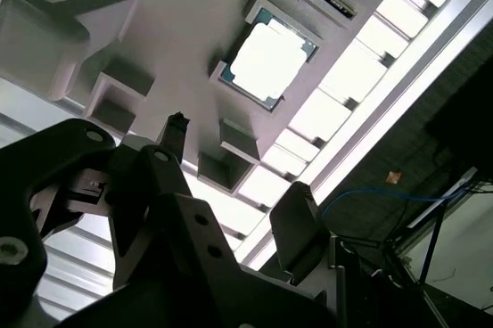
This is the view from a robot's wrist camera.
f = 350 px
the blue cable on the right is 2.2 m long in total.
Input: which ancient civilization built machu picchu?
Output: machu picchu was built by the inca in the 15th century.
Input: How wide do my fingers need to spread to hold the cpu at (267,60)? Tell me briefly.
Output: roughly 4.3 centimeters
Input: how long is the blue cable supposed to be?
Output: the blue cable is 2.2 m long.
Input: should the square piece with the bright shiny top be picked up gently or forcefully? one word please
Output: gently
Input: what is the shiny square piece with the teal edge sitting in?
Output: it's sitting in a raised grey holder on the grey surface.
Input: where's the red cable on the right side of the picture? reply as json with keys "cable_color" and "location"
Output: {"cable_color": "blue, not red", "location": "over the dark floor on the right side"}
